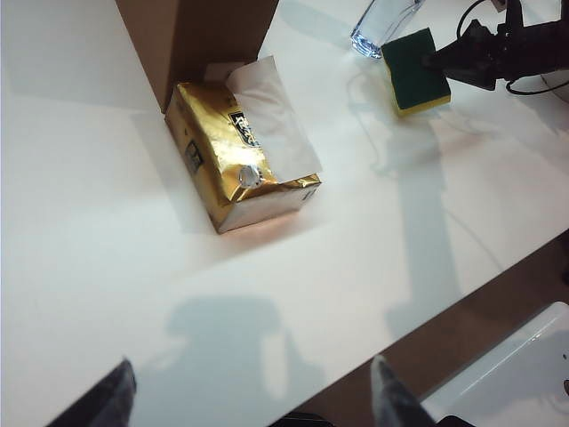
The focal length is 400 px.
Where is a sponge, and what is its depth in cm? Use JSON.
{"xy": [414, 71], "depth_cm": 54.7}
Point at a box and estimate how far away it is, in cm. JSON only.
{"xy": [196, 36], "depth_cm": 34.5}
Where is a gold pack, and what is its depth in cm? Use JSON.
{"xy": [242, 156], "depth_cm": 35.7}
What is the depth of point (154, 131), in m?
0.41
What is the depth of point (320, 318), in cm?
38.4
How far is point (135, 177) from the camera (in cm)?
37.5
